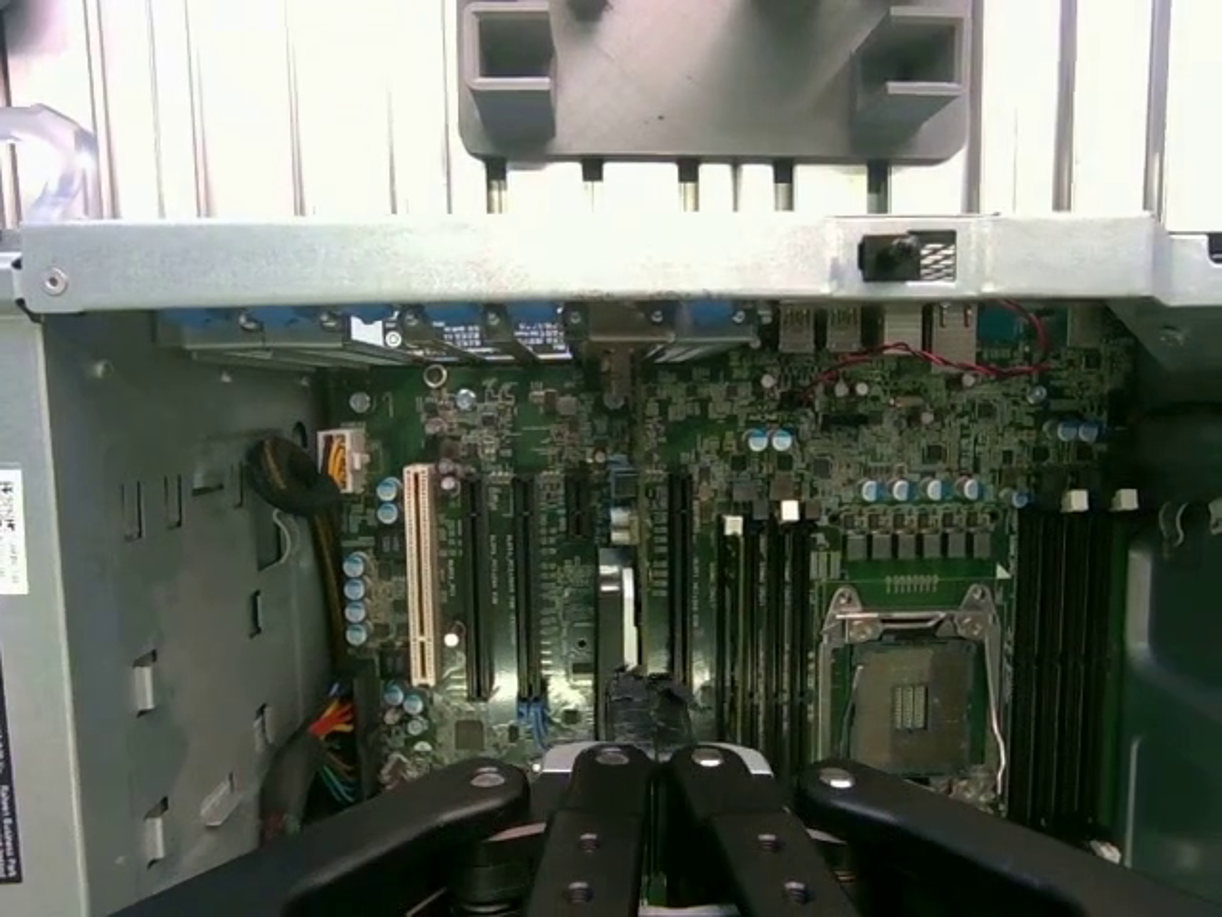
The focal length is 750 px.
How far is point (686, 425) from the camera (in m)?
0.300
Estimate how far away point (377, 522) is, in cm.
29.9
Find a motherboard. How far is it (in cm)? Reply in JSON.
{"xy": [760, 533], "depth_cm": 30.0}
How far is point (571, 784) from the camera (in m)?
0.100
